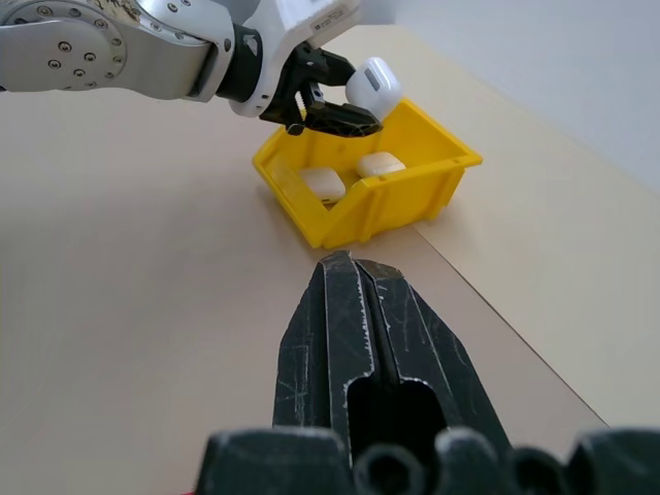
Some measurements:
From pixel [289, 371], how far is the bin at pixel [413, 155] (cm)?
Somewhere around 40.5 cm.

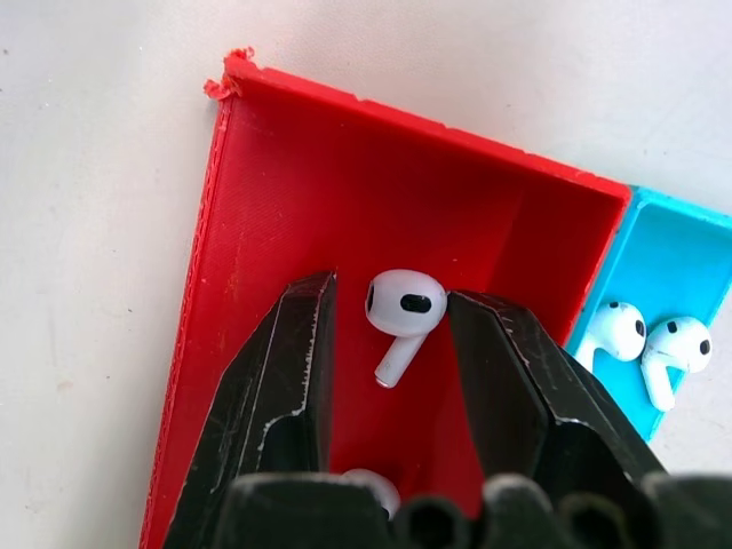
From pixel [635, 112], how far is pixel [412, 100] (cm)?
Somewhere around 5.9 cm.

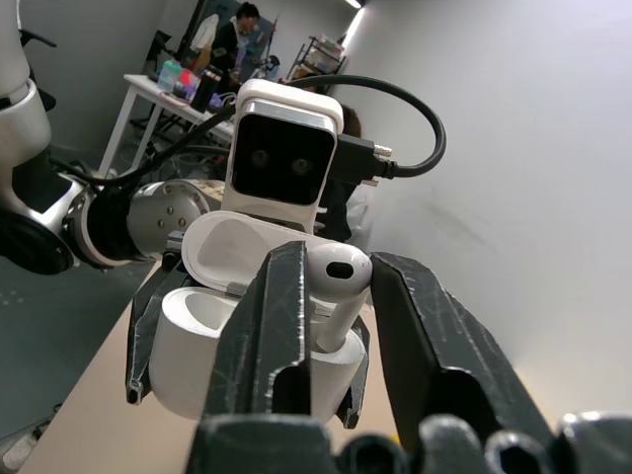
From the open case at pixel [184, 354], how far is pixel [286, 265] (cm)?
Somewhere around 3.7 cm.

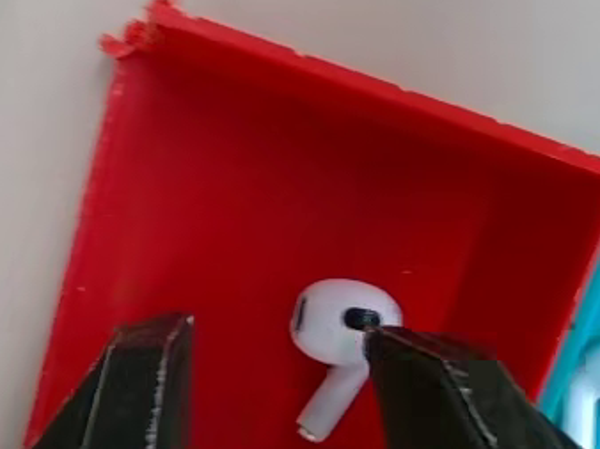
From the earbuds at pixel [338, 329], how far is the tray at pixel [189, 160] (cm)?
Somewhere around 3.9 cm.

